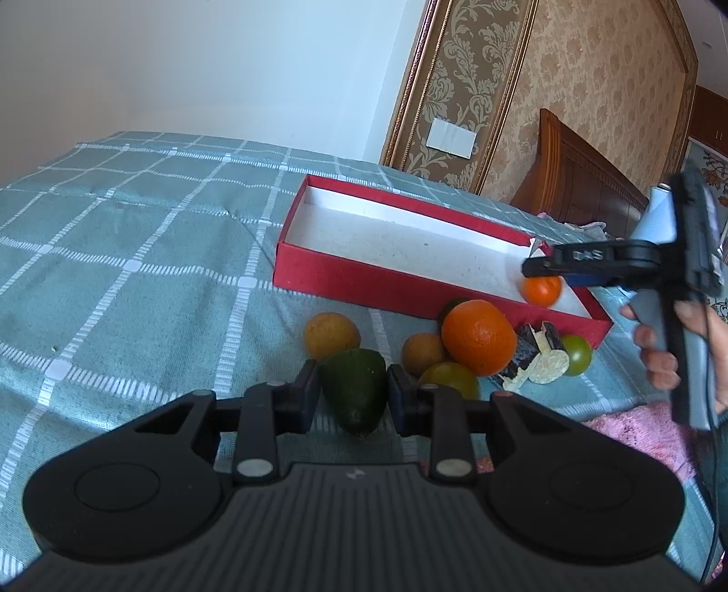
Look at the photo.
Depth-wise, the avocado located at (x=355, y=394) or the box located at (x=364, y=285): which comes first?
Between the avocado located at (x=355, y=394) and the box located at (x=364, y=285), the one closer to the camera is the avocado.
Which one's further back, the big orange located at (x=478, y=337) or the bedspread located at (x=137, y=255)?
Depth comparison of the big orange located at (x=478, y=337) and the bedspread located at (x=137, y=255): the farther is the bedspread.
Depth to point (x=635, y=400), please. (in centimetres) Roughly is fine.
Point (x=635, y=400) appears at a camera distance of 22 cm.
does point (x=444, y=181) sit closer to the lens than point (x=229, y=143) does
no
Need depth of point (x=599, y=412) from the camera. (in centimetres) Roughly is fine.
From where the picture was taken, point (x=599, y=412) is about 19 cm away.
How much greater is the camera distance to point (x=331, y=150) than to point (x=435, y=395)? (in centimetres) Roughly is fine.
From the camera, point (x=331, y=150) is more distant than point (x=435, y=395) by 80 cm.
